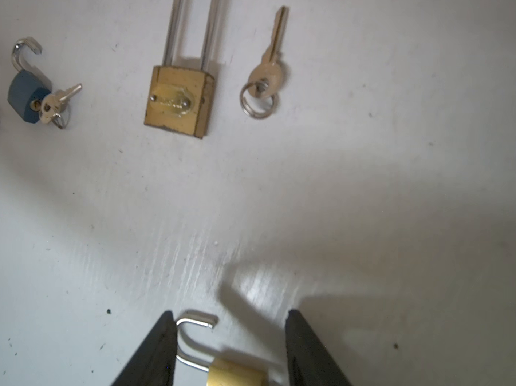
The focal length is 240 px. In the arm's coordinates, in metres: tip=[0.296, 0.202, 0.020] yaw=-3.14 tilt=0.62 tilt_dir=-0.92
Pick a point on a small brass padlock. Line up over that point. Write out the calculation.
Small brass padlock: pixel (235, 385)
Spot straight below the gripper: (242, 308)
Gap right in the image ~ -0.001 m
Gap up in the image ~ -0.028 m
Image right, in the arm's axes = (cos(yaw), sin(yaw)) = (cos(-3.14), sin(-3.14)) = (-1.000, -0.002)
Image up, in the arm's axes = (-sin(yaw), cos(yaw)) = (0.002, -1.000)
Move = gap right * image right + gap up * image up = -0.001 * (-1.000, -0.002) + (-0.028) * (0.002, -1.000) = (0.001, 0.028) m
New position = tip + move = (0.296, 0.202) + (0.001, 0.028) = (0.297, 0.230) m
Distance to move = sqrt(0.001**2 + 0.028**2) = 0.028 m
Lined up to begin with (within 0.02 m)? 0.028 >= 0.02, so no
